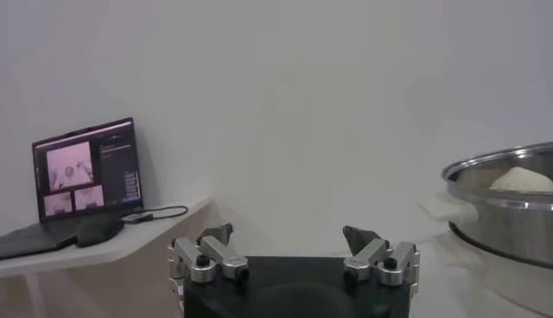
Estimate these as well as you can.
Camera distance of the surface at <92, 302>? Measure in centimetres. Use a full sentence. Relative to the camera, the surface at <92, 302> sits at a depth of 89.8 centimeters.
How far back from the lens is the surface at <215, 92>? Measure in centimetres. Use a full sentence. The range from the camera to the surface at <215, 92> is 75.7 centimeters.
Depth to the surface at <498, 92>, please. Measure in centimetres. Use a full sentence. The estimated depth of the surface at <498, 92> from the camera is 61.1 centimeters.
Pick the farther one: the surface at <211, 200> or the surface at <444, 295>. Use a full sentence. Between the surface at <211, 200> and the surface at <444, 295>, the one lying at greater depth is the surface at <211, 200>.
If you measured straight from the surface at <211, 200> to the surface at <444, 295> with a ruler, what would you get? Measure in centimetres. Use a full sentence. The Euclidean distance from the surface at <211, 200> to the surface at <444, 295> measures 56.7 centimeters.
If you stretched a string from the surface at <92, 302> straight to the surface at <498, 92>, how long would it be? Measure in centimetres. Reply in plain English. Straight-line distance, the surface at <92, 302> to the surface at <498, 92>: 126.3 centimeters.
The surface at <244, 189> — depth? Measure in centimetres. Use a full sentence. The estimated depth of the surface at <244, 189> from the camera is 75.6 centimeters.
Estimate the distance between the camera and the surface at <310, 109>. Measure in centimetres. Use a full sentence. The depth of the surface at <310, 109> is 70.6 centimeters.
